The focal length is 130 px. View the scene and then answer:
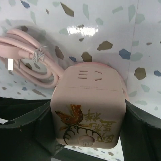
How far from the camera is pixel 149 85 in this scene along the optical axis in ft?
0.55

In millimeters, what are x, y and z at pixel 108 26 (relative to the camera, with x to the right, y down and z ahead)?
(30, -58, 140)

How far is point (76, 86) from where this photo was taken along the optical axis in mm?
106

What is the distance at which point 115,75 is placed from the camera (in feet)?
0.40

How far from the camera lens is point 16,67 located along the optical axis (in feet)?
0.70

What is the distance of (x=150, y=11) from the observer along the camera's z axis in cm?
11.8

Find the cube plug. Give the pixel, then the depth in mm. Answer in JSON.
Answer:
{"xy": [89, 101], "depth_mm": 94}

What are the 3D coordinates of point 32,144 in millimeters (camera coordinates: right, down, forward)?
(-27, 36, 76)

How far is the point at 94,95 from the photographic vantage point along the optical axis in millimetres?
97

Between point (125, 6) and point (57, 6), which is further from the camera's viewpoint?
point (57, 6)

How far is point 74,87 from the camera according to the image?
10.5 centimetres

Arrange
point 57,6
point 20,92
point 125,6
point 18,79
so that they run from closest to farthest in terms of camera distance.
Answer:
point 125,6 → point 57,6 → point 18,79 → point 20,92

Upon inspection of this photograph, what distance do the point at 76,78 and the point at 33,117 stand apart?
0.153ft

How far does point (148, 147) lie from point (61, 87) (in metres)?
0.07

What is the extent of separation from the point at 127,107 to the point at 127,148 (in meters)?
0.03

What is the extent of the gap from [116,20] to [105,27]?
0.01m

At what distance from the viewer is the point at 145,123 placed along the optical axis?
0.07 meters

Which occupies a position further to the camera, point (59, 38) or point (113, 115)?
point (59, 38)
